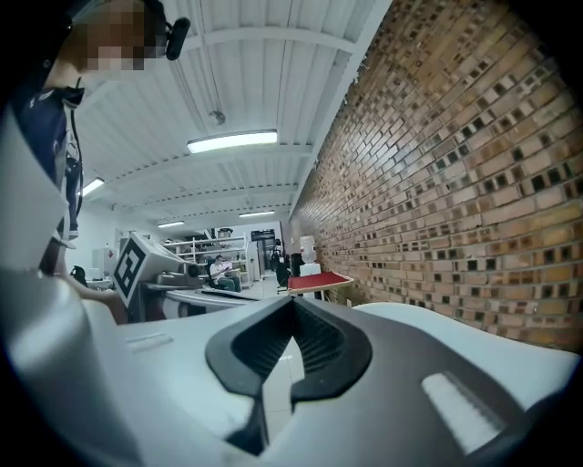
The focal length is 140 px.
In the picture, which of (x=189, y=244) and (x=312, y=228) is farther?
(x=189, y=244)

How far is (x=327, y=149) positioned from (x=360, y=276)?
1.53 meters

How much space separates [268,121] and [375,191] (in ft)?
5.72

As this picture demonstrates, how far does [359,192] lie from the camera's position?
1.12 metres

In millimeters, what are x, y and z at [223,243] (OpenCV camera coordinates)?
(-2502, 463, 4523)

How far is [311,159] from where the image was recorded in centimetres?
220.4

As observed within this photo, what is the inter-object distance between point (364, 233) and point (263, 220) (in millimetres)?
3822

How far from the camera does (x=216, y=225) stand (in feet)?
13.83

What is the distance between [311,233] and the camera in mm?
2655

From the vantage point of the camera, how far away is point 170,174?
2.15 meters

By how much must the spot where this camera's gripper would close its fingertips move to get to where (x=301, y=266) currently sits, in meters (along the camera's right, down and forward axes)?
(0.121, 0.539, 2.063)

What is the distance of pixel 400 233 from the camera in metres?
0.75

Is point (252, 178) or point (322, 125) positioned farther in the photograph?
point (252, 178)

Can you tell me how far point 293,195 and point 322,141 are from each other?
8.381ft

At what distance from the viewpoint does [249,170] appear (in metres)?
2.73

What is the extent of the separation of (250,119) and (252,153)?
1.828 feet

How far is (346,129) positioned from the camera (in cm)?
112.0

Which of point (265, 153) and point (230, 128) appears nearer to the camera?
point (230, 128)

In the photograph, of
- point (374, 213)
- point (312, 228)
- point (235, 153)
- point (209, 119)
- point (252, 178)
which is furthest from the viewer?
point (252, 178)

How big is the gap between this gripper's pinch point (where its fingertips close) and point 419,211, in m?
0.86

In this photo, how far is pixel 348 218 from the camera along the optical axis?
53.22 inches

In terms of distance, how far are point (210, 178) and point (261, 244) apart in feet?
8.80

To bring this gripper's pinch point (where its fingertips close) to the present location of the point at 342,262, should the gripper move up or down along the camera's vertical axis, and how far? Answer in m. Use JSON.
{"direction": "down", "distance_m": 0.326}

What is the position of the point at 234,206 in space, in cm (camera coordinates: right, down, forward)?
(-198.0, -76.6, 428.6)

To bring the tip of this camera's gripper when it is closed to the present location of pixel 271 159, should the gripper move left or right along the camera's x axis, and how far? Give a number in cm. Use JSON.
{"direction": "left", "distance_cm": 44.1}

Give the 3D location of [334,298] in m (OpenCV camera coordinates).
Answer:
(0.579, 0.999, 1.842)

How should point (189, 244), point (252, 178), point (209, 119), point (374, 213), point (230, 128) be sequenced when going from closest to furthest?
point (374, 213)
point (209, 119)
point (230, 128)
point (252, 178)
point (189, 244)
